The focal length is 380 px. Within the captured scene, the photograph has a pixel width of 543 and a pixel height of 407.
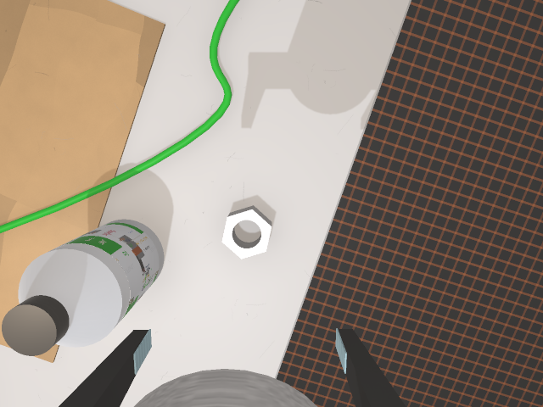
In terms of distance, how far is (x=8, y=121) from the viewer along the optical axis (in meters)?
0.324

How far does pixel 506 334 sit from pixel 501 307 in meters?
0.094

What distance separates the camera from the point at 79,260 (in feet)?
0.779

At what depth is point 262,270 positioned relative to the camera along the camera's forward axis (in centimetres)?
34.6

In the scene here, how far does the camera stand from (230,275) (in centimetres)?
34.7

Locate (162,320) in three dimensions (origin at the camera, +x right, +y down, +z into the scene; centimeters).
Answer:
(-10.2, 10.9, 35.4)

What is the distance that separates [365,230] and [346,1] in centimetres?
89.8

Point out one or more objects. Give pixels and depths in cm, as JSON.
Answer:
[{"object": "nut", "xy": [242, 245], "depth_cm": 32.8}, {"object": "bottle", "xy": [83, 287], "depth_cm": 23.0}]

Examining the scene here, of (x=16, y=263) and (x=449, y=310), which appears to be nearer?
(x=16, y=263)

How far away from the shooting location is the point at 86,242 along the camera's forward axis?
0.851 ft

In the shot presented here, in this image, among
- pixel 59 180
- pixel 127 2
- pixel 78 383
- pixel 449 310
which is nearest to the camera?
pixel 127 2

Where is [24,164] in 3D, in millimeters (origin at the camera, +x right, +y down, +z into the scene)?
(-216, -34, 329)

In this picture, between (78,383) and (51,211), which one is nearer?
(51,211)

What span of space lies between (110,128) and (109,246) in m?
0.114

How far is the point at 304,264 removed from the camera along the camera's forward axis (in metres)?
0.345

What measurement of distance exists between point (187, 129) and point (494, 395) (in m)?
1.387

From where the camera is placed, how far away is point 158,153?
330 millimetres

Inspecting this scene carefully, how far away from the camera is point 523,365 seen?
47.63 inches
